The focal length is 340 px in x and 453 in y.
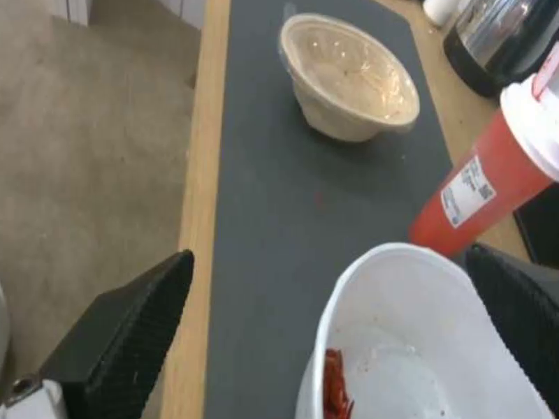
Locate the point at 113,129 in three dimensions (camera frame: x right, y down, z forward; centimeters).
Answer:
(-60.1, -21.6, 127.5)

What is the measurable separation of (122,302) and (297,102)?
0.412 m

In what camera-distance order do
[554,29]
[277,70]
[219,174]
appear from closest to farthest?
[219,174] → [277,70] → [554,29]

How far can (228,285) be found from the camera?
329 mm

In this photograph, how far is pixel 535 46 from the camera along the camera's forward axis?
2.186 ft

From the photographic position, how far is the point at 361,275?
29.2 centimetres

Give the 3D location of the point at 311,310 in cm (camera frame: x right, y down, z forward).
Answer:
(3.4, 7.9, 34.9)

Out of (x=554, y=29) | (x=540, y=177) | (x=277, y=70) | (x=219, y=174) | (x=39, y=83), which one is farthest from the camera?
(x=39, y=83)

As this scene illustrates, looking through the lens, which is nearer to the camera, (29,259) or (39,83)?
(29,259)

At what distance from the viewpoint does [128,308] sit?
0.089 meters

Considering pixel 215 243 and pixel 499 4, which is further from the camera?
pixel 499 4

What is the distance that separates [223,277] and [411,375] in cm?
21.1

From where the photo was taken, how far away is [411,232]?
0.446m

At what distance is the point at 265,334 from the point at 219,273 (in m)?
0.063

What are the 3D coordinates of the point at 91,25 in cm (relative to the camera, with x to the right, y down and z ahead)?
(-76.2, -56.0, 143.5)

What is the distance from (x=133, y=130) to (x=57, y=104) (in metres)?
0.251

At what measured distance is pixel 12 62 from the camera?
4.112 feet

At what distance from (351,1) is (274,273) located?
1.631ft

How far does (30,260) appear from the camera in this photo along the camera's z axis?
1017 millimetres

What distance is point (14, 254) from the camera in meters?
1.010

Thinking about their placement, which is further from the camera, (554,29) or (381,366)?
(554,29)

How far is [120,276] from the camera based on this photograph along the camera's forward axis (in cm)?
108.5

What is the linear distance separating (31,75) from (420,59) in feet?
4.276
